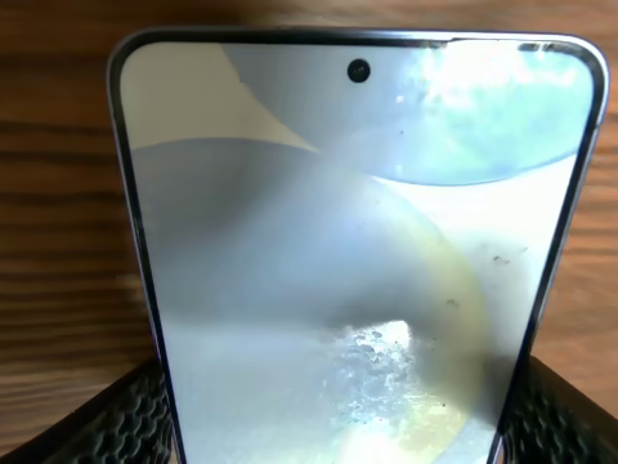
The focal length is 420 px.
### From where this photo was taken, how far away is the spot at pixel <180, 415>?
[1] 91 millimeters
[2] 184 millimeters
1

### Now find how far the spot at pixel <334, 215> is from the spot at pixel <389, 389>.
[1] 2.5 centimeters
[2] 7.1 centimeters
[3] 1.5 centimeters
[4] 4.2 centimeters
4

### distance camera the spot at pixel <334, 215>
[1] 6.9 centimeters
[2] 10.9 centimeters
1

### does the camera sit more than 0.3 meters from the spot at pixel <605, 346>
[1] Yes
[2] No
2

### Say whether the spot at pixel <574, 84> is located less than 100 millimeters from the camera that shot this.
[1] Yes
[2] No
1

